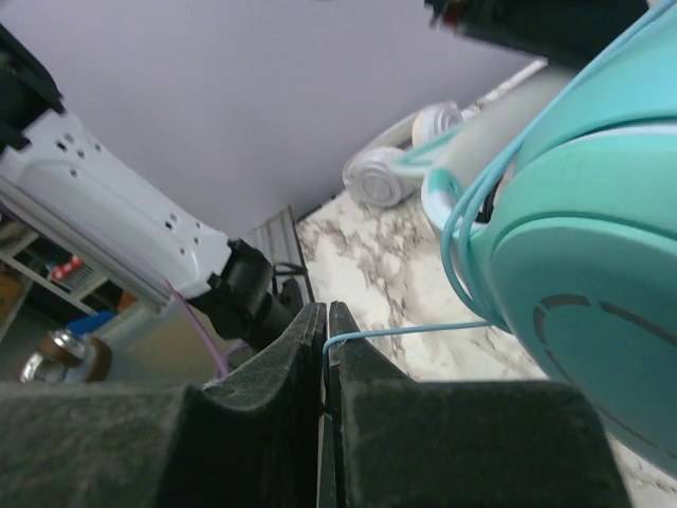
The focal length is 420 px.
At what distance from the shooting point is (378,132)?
0.696 m

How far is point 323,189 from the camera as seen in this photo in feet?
2.420

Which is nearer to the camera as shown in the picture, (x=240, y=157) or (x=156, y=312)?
(x=240, y=157)

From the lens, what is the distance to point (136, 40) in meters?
0.548

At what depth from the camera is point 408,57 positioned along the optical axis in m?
0.634

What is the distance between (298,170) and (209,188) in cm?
15.2

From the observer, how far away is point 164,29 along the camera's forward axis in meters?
0.547

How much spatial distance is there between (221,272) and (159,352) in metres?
0.341

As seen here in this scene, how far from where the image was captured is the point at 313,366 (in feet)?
0.290

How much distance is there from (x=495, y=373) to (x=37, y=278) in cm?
280.1

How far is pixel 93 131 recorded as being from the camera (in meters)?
0.606

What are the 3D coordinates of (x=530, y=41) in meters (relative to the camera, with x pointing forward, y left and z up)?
(0.163, -0.075, 0.085)

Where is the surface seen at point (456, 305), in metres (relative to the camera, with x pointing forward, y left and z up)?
(0.421, -0.116, -0.049)

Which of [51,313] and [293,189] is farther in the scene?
[51,313]

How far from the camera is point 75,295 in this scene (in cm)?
255.2

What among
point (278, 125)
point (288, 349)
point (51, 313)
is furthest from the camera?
point (51, 313)

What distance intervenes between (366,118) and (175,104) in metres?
0.295
